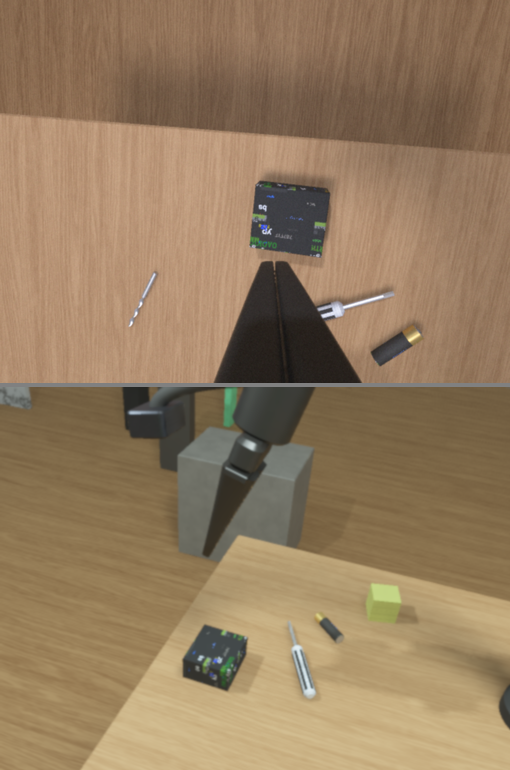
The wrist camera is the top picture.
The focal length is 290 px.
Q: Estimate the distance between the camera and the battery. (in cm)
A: 27.5
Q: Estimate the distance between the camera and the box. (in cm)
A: 25.2
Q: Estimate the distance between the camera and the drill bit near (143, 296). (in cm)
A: 31.5
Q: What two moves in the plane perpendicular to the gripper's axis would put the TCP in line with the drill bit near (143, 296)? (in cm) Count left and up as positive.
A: [12.7, -15.8]
